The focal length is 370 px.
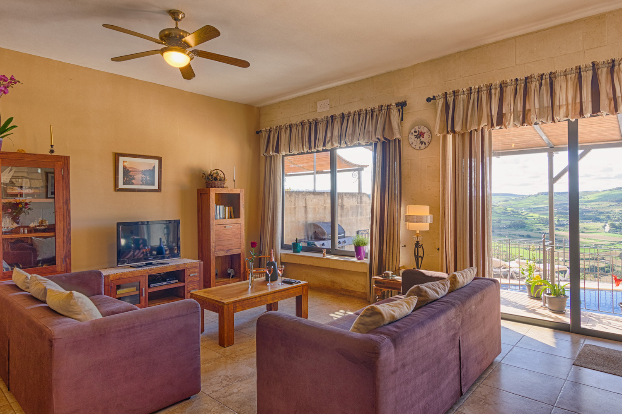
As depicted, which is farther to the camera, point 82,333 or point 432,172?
point 432,172

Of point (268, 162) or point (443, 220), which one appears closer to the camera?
point (443, 220)

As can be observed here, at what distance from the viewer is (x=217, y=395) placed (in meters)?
2.51

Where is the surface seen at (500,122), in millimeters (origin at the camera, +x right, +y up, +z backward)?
(1913, 857, -3640)

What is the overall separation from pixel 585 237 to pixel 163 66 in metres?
4.91

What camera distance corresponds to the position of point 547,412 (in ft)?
7.22

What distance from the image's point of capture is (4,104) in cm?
391

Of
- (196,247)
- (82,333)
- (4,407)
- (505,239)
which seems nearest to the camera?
(82,333)

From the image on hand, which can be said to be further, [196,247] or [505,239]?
[196,247]

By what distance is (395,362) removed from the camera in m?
1.73

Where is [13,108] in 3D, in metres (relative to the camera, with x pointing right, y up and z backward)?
(-3.15, 1.04, -3.96)

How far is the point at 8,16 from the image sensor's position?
3260 millimetres

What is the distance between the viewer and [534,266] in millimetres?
4172

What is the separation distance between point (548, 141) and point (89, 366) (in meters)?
4.31

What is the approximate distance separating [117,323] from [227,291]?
5.07ft

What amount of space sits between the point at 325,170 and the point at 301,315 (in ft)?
7.82

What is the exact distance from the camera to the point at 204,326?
378 centimetres

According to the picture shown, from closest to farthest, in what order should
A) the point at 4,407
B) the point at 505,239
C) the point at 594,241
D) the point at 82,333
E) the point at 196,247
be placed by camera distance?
1. the point at 82,333
2. the point at 4,407
3. the point at 594,241
4. the point at 505,239
5. the point at 196,247

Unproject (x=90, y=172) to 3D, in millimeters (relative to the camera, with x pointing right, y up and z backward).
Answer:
(-2659, 420, -4504)

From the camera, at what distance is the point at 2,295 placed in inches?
103

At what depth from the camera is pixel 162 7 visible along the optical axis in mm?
3090

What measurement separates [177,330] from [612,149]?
401 cm

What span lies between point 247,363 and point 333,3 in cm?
306
